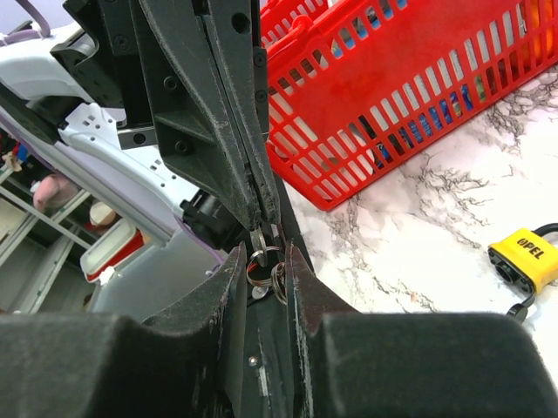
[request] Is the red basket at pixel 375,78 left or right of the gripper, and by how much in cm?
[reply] Right by 11.5cm
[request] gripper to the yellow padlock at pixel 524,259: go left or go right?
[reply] Right
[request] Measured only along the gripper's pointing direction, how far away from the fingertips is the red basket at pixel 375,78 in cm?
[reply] 28.4cm
